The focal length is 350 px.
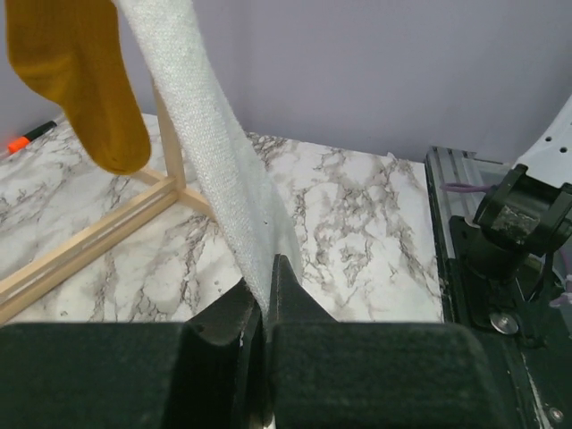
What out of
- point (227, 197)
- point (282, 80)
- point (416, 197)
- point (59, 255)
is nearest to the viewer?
point (227, 197)

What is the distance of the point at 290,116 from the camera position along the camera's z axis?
716 mm

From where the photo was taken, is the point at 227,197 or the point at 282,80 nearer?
the point at 227,197

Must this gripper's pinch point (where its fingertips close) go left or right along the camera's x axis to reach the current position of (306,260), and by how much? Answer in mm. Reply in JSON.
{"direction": "right", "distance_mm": 29}

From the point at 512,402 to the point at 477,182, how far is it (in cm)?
39.9

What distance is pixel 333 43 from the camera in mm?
610

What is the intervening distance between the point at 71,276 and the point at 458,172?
2.122 feet

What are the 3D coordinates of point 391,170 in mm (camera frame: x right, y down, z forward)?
(189, -90, 644)

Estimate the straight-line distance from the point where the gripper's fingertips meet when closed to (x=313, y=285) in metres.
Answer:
0.296

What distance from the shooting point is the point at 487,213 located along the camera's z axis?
1.285 feet

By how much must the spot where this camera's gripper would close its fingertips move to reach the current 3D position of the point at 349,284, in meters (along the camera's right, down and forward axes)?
(0.084, 0.064, 0.293)

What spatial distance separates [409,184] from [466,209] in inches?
3.93

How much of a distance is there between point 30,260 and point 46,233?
47 mm

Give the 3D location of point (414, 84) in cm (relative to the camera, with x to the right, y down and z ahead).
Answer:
(22.7, -24.3, 63.0)

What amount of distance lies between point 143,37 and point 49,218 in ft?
1.686

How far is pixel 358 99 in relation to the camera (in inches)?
26.26

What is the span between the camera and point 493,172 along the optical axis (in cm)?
66.1

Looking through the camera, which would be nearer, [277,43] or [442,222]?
[442,222]

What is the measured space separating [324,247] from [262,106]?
0.367 metres

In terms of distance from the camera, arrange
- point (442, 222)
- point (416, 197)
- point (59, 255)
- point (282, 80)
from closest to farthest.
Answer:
point (59, 255)
point (442, 222)
point (416, 197)
point (282, 80)

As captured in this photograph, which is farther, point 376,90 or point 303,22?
point 376,90

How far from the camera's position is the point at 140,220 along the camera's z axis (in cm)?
48.1

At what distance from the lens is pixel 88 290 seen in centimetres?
40.5

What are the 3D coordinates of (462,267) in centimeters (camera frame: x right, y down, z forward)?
(23.3, 6.5, 46.8)

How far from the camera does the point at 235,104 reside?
2.368 ft

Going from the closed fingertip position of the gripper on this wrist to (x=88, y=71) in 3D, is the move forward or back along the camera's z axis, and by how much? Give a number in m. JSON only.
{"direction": "forward", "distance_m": 0.147}

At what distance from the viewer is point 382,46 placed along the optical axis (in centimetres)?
59.9
